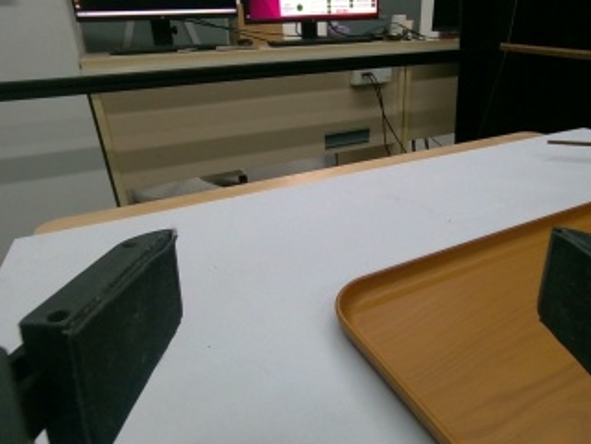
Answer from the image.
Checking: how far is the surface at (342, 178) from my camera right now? 48.1 centimeters.
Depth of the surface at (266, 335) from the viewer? 23.6 centimeters.
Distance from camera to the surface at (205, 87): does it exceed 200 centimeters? No.
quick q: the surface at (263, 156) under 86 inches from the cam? Yes.
